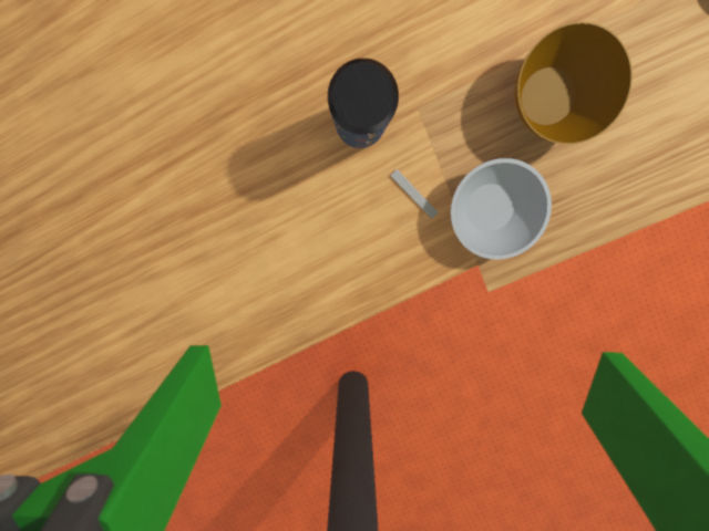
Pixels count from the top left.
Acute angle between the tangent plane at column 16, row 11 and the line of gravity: 90°
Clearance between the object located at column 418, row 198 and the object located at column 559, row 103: 118 mm
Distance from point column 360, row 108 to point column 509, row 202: 222 mm
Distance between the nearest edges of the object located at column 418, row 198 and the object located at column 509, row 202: 21 mm
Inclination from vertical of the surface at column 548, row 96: 90°
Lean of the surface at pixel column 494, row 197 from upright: 90°
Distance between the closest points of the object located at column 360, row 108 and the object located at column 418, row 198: 36 mm
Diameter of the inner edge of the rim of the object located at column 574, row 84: 101 mm
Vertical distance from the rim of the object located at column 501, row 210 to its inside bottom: 32 mm
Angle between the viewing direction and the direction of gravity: 12°
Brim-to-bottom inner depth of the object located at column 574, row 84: 49 mm
